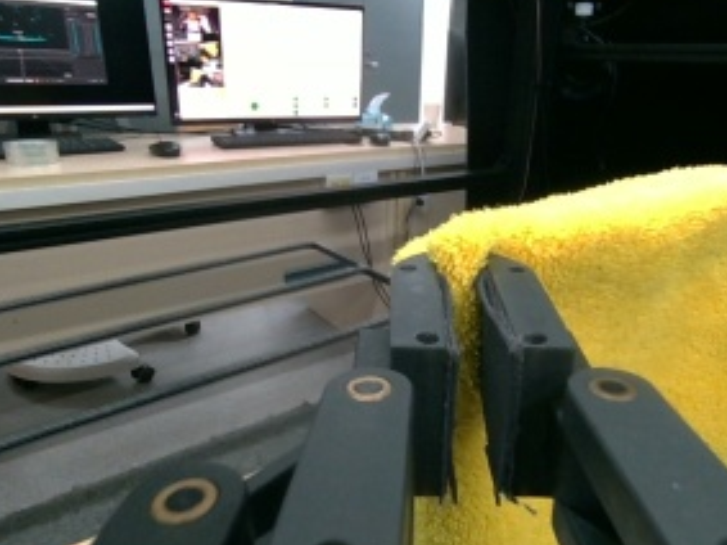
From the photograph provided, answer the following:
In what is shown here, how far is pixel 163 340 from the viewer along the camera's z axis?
206.2cm

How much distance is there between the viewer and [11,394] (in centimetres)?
173.2

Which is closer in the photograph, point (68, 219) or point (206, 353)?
point (68, 219)

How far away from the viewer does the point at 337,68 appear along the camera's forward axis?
1812mm

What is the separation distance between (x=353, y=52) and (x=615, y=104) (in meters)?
0.842

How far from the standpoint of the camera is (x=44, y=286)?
50.90 inches

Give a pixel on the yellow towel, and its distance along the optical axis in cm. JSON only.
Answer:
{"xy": [651, 296], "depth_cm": 13.8}

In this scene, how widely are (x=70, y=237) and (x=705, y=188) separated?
39.60 inches

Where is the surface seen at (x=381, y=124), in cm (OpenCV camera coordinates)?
(6.4, -50.8, 191.7)

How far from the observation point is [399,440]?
6.1cm

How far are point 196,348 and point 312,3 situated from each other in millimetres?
1215

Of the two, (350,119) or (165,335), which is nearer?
(350,119)

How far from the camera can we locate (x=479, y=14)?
135.9 centimetres

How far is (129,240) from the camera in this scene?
136.1 centimetres

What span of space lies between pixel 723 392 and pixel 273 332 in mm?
2043

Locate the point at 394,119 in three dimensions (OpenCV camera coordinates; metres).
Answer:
(0.119, -0.577, 2.101)

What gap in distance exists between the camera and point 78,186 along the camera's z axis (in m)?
1.212
